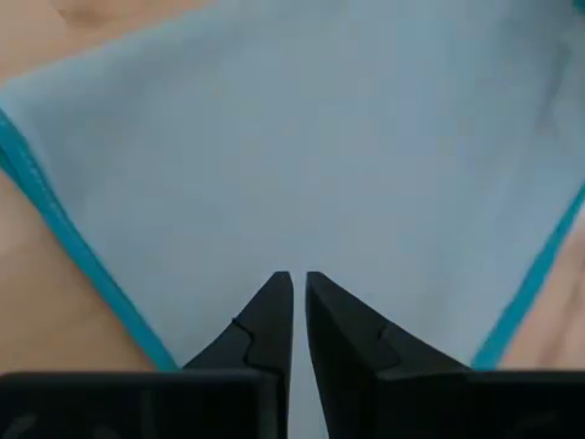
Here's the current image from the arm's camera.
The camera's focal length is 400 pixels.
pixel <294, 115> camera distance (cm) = 15.6
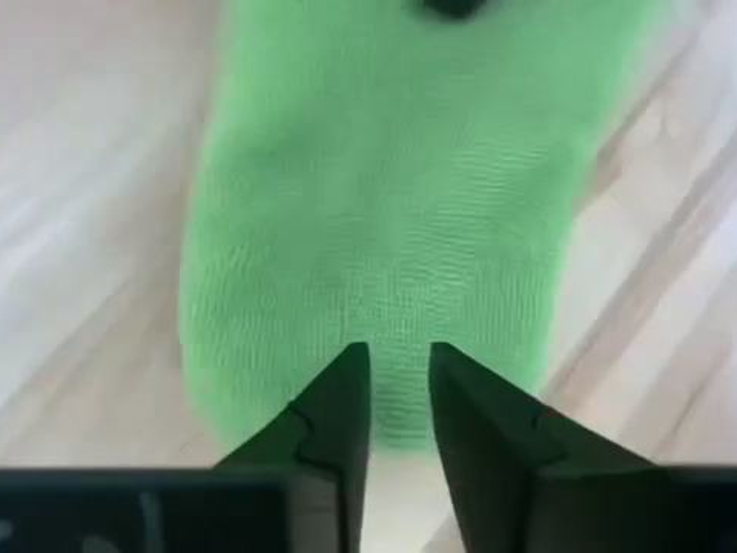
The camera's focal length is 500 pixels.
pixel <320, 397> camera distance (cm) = 7.7
